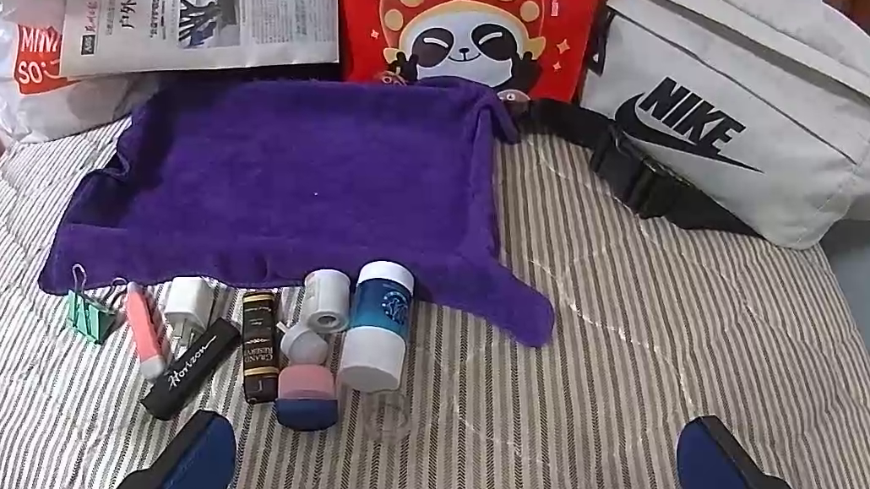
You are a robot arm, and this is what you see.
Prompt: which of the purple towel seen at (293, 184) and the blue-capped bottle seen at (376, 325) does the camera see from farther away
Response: That's the purple towel.

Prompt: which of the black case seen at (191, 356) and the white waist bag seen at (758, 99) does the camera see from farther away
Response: That's the white waist bag.

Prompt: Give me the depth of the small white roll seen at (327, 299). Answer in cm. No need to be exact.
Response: Estimated at 31 centimetres.

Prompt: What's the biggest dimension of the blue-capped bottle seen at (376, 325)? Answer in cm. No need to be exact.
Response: Approximately 8 centimetres.

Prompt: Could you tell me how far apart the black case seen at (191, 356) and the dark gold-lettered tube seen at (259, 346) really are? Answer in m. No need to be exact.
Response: roughly 0.05 metres

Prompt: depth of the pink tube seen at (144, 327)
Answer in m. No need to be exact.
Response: The camera is 0.31 metres from the pink tube seen at (144, 327).

